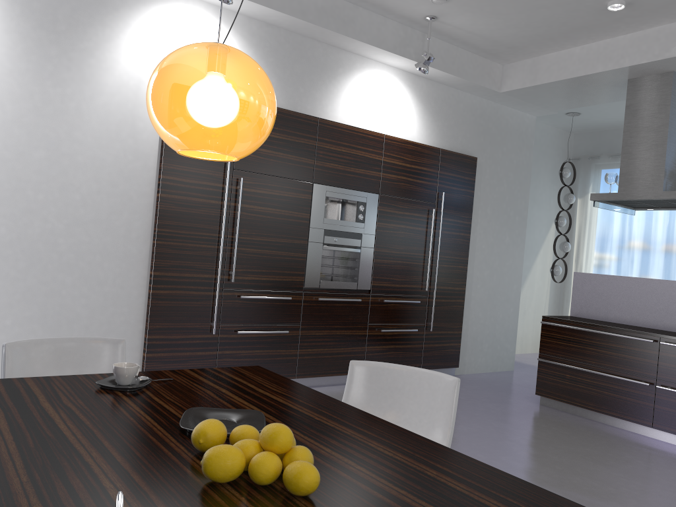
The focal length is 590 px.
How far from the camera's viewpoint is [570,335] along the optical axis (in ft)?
17.6

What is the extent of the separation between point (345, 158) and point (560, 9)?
7.32 feet

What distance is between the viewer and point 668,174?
5.37 m

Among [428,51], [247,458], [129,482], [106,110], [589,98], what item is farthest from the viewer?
[589,98]

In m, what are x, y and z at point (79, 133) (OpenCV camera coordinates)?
(-1.86, -0.86, 4.21)

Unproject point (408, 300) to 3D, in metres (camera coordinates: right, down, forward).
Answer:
(0.74, 0.49, 6.14)

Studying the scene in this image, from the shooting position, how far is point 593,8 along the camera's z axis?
4887 millimetres

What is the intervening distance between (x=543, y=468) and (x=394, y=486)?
9.65ft

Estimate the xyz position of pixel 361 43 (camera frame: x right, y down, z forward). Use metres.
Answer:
(0.21, -1.91, 5.32)

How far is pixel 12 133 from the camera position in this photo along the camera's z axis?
13.0 feet

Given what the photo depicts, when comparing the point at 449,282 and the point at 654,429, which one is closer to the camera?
the point at 654,429

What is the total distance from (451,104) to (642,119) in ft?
6.24

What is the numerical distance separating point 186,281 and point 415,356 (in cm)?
271

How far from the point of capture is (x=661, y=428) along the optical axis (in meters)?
4.69

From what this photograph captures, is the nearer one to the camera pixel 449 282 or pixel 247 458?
pixel 247 458

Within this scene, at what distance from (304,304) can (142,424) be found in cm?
379

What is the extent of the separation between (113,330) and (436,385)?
2.84m

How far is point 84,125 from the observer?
166 inches

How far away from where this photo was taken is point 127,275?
14.6 feet

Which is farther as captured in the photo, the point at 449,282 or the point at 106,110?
the point at 449,282

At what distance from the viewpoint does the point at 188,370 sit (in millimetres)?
2263

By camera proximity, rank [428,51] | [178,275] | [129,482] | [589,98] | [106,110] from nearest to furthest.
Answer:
[129,482], [106,110], [178,275], [428,51], [589,98]

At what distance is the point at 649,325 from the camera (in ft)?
17.3
